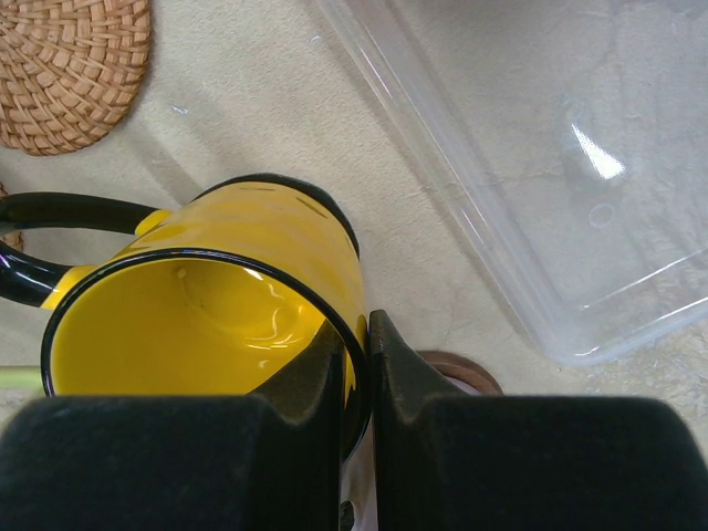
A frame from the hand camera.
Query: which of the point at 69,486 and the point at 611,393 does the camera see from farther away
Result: The point at 611,393
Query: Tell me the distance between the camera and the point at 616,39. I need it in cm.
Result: 15.4 centimeters
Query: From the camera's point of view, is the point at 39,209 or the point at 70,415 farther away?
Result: The point at 39,209
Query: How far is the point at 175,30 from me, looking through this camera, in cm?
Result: 15.5 centimeters
